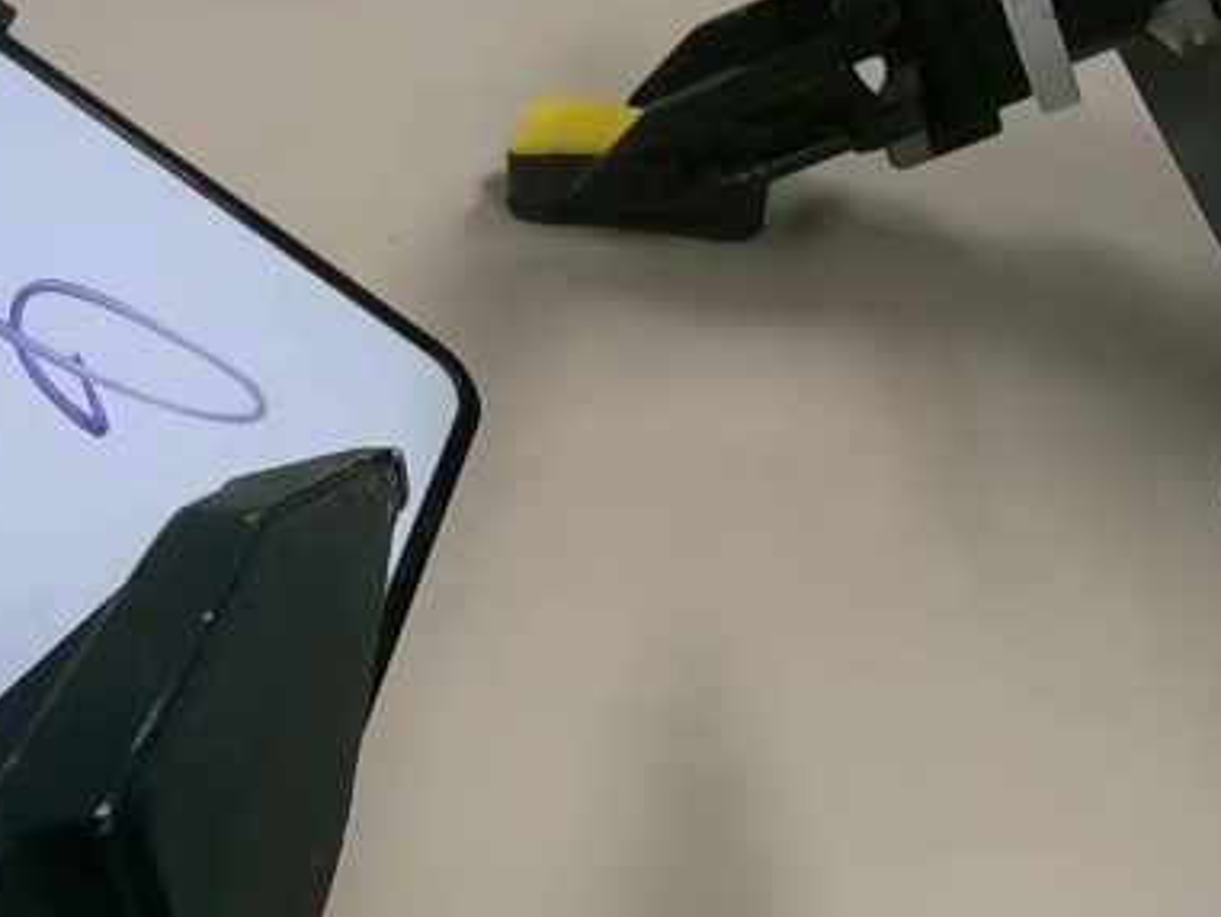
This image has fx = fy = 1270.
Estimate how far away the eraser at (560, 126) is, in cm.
34.0
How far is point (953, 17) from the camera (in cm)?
28.9
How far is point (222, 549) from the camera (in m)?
0.073
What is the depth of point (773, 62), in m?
0.302
